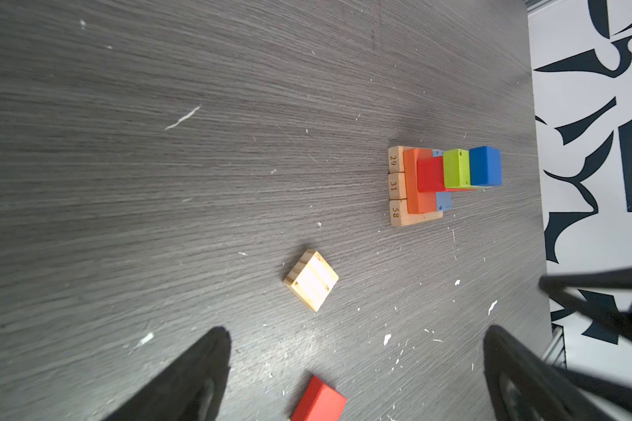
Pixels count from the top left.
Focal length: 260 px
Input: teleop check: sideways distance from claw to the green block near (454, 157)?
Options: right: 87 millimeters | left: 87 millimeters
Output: right: 87 millimeters
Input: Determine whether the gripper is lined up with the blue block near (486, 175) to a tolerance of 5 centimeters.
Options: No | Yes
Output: No
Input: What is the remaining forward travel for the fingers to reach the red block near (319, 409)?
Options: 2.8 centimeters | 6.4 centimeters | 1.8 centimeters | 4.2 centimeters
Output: 4.2 centimeters
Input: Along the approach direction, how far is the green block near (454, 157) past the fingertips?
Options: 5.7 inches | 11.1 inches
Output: 5.7 inches
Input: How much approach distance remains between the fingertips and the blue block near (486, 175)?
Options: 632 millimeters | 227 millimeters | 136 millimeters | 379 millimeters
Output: 136 millimeters
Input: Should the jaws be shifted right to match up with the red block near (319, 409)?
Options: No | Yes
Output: No
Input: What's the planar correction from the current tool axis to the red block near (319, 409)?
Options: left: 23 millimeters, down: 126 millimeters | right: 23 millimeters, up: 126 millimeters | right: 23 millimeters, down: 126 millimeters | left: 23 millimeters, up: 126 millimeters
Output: left: 23 millimeters, down: 126 millimeters
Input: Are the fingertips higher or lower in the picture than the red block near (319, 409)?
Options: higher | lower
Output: higher
